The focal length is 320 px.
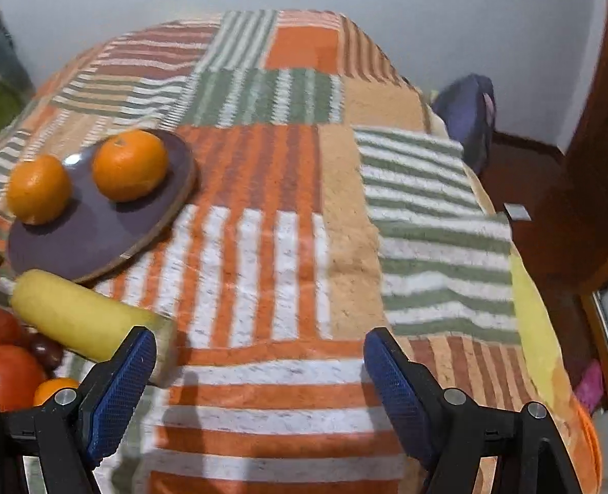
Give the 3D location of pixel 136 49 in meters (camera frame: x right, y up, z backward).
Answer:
(-0.273, 0.345, -0.410)

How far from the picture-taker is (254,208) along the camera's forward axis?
0.221 m

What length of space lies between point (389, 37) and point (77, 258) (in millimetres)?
1361

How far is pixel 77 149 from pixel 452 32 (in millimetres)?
1444

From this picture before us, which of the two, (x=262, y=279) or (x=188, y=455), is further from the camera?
(x=262, y=279)

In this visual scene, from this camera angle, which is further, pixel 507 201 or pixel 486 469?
pixel 507 201

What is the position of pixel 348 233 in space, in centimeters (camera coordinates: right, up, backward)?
(2.8, 0.8, -19.6)

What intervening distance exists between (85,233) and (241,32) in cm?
45.8

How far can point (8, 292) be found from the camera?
0.165m

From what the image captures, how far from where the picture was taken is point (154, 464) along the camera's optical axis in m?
0.106

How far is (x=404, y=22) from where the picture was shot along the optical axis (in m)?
1.023

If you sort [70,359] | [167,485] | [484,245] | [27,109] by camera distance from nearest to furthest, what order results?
[167,485] < [70,359] < [484,245] < [27,109]

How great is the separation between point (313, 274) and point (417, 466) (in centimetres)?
12.4

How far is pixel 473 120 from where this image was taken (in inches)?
42.21

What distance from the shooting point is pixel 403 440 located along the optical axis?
74 mm

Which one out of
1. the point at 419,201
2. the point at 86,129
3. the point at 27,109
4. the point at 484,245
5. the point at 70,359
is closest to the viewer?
the point at 70,359

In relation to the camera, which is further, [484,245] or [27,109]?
[27,109]

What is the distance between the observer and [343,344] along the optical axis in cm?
15.3

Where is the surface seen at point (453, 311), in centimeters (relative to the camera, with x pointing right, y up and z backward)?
(9.3, -3.9, -17.7)

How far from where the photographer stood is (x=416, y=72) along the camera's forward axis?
3.947 ft

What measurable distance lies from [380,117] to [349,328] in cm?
31.1

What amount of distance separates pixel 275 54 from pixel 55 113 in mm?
335

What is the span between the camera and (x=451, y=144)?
0.308m
